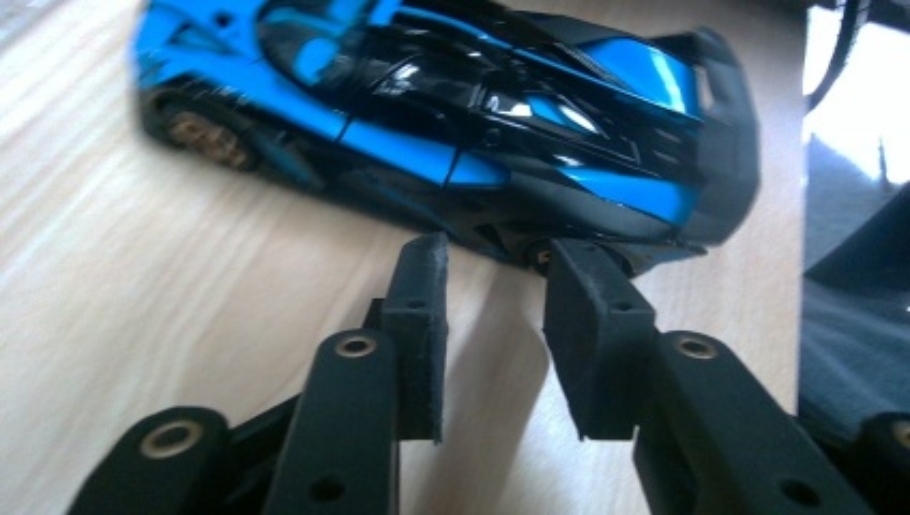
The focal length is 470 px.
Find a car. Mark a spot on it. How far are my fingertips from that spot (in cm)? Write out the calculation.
Where the fingertips would meet: at (494, 288), depth: about 11.4 cm
Car: at (516, 127), depth: about 9.7 cm
Forward = object depth - fingertip depth = 9.7 - 11.4 = -1.7 cm
Right of the fingertips: about 0.3 cm
Down from the fingertips: about -3.5 cm
Straight-line distance = sqrt(forward^2 + right^2 + down^2) = sqrt((-1.7)^2 + 0.3^2 + (-3.5)^2) = 3.9 cm
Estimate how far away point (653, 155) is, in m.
0.101
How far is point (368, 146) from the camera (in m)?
0.095
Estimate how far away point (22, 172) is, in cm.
10.9
